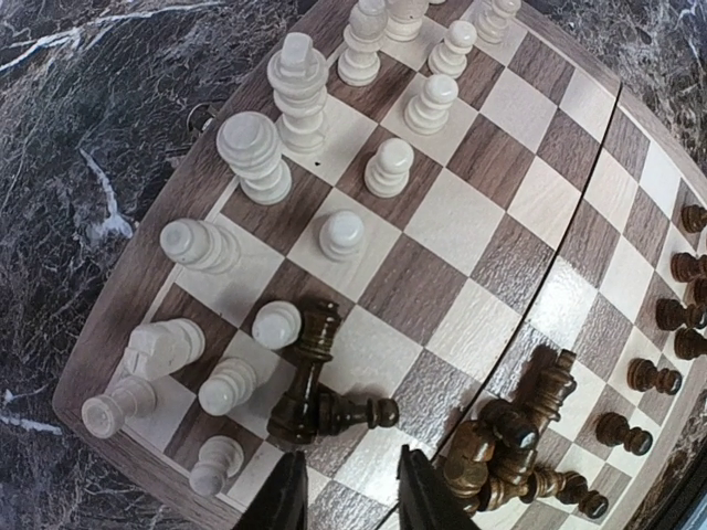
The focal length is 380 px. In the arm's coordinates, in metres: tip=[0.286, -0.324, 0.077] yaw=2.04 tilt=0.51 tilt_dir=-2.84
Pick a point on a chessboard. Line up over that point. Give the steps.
Chessboard: pixel (531, 234)
Where the gripper would land: (345, 433)
Offset right in the image ~ 0.076 m
Offset up in the image ~ 0.069 m
Image right, in the arm's axes = (cos(yaw), sin(yaw)) = (cos(2.04), sin(2.04)) = (-0.452, 0.892)
Image up, in the arm's axes = (-sin(yaw), cos(yaw)) = (-0.892, -0.452)
Move = offset right * image right + offset up * image up = 0.076 * (-0.452, 0.892) + 0.069 * (-0.892, -0.452) = (-0.096, 0.037) m
New position = tip + move = (0.286, -0.324) + (-0.096, 0.037) = (0.190, -0.287) m
Distance to move = sqrt((-0.096)**2 + 0.037**2) = 0.103 m
Lined up already (within 0.02 m)? 0.103 >= 0.02, so no
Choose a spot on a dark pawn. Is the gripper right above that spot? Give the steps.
Dark pawn: pixel (614, 431)
Where the gripper would land: (345, 433)
Offset right in the image ~ 0.119 m
Offset up in the image ~ -0.018 m
Image right, in the arm's axes = (cos(yaw), sin(yaw)) = (cos(2.04), sin(2.04)) = (-0.452, 0.892)
Image up, in the arm's axes = (-sin(yaw), cos(yaw)) = (-0.892, -0.452)
Move = offset right * image right + offset up * image up = 0.119 * (-0.452, 0.892) + (-0.018) * (-0.892, -0.452) = (-0.038, 0.114) m
New position = tip + move = (0.286, -0.324) + (-0.038, 0.114) = (0.248, -0.210) m
Distance to move = sqrt((-0.038)**2 + 0.114**2) = 0.120 m
Lined up (within 0.02 m)? 0.120 >= 0.02, so no
